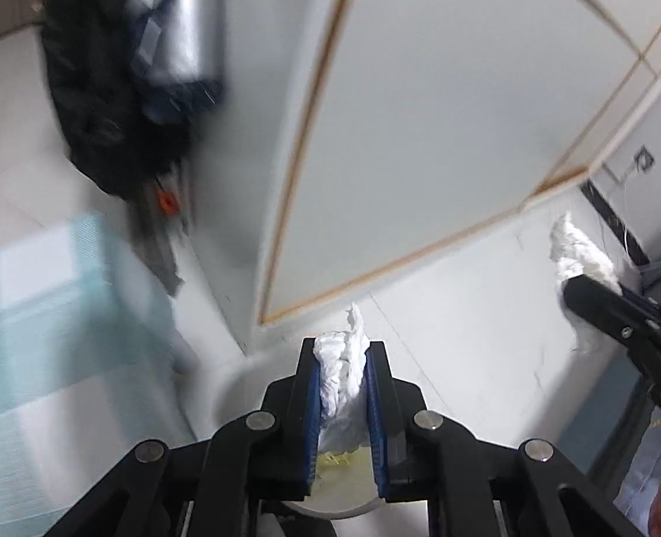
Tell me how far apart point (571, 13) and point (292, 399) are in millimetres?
459

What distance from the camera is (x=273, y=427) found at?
0.08 metres

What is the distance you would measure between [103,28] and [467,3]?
1.036 ft

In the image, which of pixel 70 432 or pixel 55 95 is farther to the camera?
pixel 55 95

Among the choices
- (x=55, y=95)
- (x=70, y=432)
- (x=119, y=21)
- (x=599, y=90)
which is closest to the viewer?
(x=70, y=432)

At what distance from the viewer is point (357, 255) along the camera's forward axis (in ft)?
1.76

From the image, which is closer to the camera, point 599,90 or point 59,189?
point 599,90

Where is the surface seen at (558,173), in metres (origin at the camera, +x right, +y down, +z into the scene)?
(0.675, -0.282, 0.886)

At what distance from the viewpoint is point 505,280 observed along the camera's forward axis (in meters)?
0.91

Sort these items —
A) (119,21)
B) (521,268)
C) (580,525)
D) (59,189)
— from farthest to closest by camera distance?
1. (521,268)
2. (59,189)
3. (119,21)
4. (580,525)

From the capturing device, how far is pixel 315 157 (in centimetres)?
29.0

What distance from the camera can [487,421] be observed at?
26.56 inches

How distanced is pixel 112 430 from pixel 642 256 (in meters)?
1.84

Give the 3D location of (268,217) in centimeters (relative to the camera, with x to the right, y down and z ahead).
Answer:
(-5.7, -4.7, 32.5)

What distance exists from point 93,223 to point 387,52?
258 mm

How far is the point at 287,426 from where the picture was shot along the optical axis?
79 mm

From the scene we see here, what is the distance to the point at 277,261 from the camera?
0.41 metres

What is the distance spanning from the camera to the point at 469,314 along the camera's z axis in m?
0.81

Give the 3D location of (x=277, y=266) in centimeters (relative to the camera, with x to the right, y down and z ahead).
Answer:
(-6.2, -0.2, 42.0)

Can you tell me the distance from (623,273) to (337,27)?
5.075 ft

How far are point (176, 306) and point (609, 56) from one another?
93.5cm

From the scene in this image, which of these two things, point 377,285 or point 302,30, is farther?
point 377,285

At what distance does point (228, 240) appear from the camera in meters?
0.46
